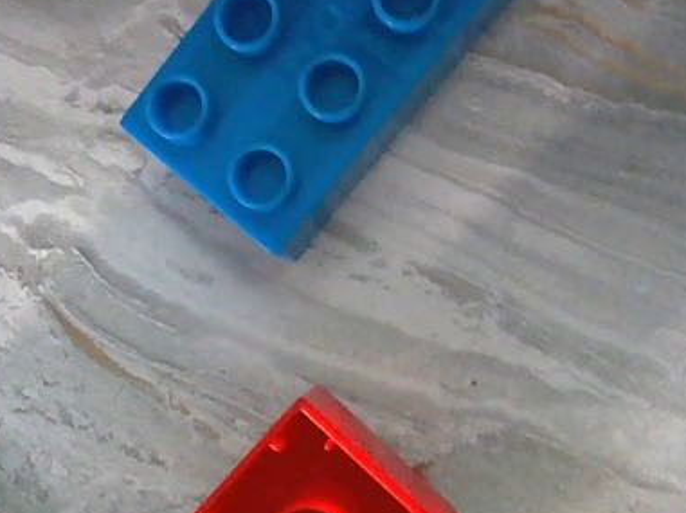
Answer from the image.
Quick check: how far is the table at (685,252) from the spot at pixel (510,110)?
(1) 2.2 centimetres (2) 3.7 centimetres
2
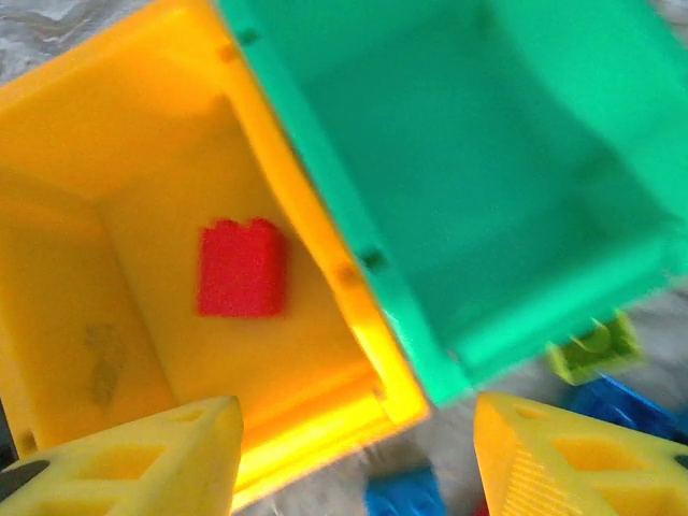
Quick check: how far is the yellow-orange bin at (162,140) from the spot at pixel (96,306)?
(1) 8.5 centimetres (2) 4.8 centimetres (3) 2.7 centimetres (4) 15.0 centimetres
1
